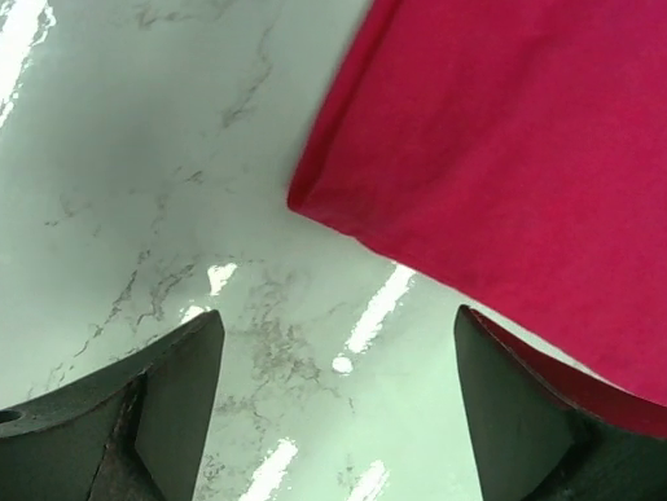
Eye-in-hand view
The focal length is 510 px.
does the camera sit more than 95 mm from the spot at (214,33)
Yes.
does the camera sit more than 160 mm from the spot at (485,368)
No.
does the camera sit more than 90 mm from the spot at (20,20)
Yes.
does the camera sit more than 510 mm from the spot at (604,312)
No.
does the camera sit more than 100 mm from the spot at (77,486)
No.
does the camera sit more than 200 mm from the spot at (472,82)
No.
